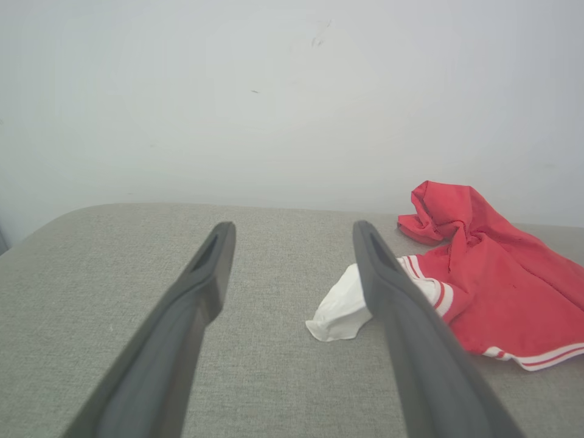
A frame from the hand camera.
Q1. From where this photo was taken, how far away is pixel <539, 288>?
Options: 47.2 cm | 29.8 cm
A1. 29.8 cm

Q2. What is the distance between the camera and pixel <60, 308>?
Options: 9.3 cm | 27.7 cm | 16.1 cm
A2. 27.7 cm

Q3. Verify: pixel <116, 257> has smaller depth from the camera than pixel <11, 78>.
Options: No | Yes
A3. Yes

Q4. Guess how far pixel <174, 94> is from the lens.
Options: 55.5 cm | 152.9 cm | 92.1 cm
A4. 55.5 cm

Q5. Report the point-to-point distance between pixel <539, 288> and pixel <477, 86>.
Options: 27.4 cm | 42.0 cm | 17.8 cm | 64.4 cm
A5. 42.0 cm

